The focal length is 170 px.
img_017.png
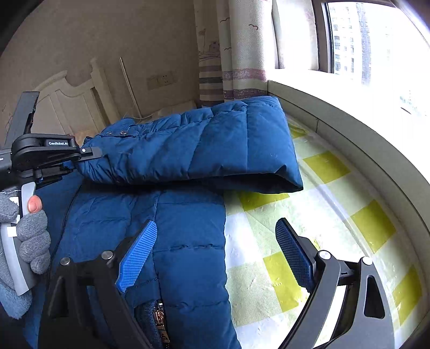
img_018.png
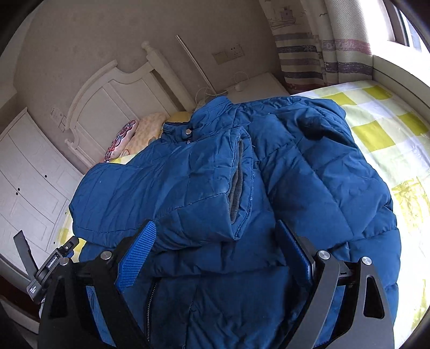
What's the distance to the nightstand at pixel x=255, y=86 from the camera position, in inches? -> Approx. 30.0 inches.
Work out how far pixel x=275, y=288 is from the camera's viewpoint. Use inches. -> Approx. 4.0 inches.
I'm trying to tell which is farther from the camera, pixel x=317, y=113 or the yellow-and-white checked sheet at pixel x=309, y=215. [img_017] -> Pixel x=317, y=113.
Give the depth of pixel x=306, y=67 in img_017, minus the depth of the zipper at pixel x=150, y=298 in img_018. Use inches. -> 16.1 inches.
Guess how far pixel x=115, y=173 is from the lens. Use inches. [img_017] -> Approx. 7.0 inches.
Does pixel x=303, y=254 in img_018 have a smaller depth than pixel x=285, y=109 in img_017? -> Yep.
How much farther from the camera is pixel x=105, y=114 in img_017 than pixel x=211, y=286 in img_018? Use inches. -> 31.3 inches.
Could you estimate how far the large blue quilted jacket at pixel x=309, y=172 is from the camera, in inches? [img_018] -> Approx. 5.1 inches.
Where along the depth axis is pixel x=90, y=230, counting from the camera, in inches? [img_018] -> Approx. 8.5 inches.
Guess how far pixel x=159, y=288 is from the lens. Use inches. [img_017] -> Approx. 4.1 inches.
